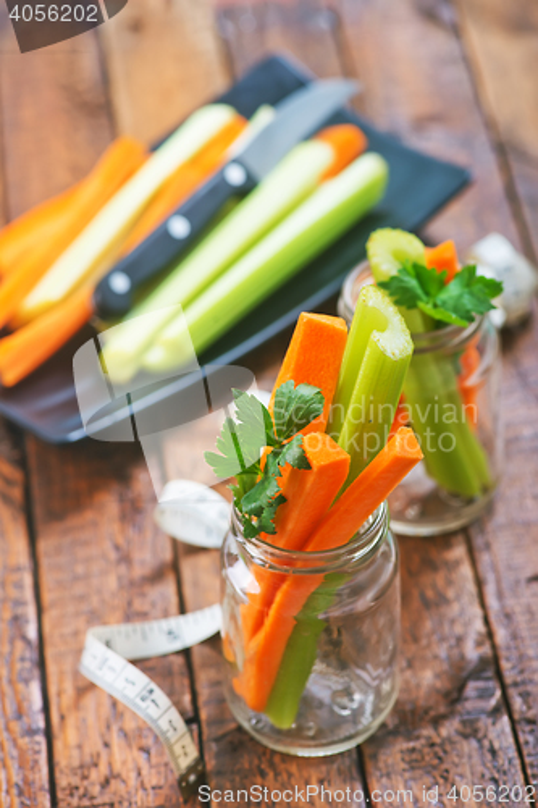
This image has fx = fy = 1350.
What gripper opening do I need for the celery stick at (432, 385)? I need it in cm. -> 2.3
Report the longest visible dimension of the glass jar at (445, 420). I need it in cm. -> 13.1
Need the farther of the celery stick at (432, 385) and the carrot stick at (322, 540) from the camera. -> celery stick
